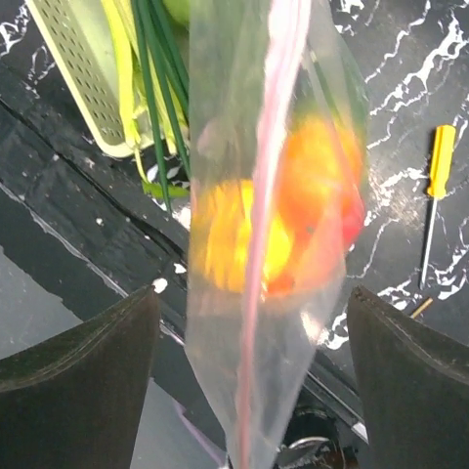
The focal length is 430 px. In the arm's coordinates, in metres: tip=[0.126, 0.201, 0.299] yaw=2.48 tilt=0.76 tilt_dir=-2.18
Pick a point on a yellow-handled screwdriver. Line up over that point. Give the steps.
Yellow-handled screwdriver: pixel (445, 132)
Spot straight below the gripper: (258, 224)
Error right in the image ≈ 0.178 m
Error up in the image ≈ 0.089 m
Image right, in the arm's axes = (cos(yaw), sin(yaw)) = (cos(2.48), sin(2.48)) = (-0.789, 0.614)
Image up, in the arm's axes = (-sin(yaw), cos(yaw)) = (-0.614, -0.789)
Move = error right * image right + error up * image up = 0.178 * (-0.789, 0.614) + 0.089 * (-0.614, -0.789) = (-0.195, 0.039) m
Goal = tip + move = (0.126, 0.201) + (-0.195, 0.039) = (-0.069, 0.240) m
Distance to move = sqrt((-0.195)^2 + 0.039^2) = 0.199 m
Lined up already (within 0.02 m)? 0.199 >= 0.02, so no
